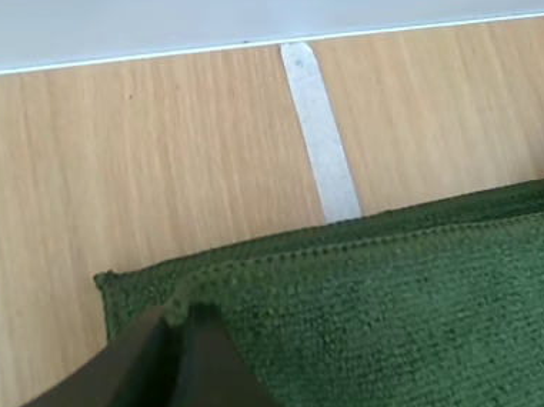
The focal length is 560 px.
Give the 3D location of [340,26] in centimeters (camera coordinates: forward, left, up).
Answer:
(18.0, -2.2, 5.8)

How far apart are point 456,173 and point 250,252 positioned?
0.074 metres

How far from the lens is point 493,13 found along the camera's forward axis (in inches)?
7.82

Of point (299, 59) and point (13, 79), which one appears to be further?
point (299, 59)

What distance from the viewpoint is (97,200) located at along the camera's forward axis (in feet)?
0.508

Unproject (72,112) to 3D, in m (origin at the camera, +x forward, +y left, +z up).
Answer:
(0.158, 0.058, 0.027)

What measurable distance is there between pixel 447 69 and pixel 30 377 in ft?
0.530

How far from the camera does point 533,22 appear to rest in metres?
0.206

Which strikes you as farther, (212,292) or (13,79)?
(13,79)

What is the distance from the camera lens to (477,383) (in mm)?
150

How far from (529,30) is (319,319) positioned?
139 mm

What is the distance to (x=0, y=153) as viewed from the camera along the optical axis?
151 millimetres

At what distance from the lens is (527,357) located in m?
0.154

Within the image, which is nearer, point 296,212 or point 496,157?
point 296,212

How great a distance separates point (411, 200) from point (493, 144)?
0.038m

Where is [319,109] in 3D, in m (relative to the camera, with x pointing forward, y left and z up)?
(0.177, -0.015, 0.030)

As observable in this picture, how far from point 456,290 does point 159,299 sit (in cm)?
8.0

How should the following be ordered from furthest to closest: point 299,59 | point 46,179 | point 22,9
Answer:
point 299,59
point 46,179
point 22,9

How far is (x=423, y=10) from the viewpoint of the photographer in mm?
182

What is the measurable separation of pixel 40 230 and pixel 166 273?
36mm

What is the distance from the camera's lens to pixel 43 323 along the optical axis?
14.5 cm

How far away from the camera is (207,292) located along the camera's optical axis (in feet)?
0.427

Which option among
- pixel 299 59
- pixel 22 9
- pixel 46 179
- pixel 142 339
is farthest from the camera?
pixel 299 59
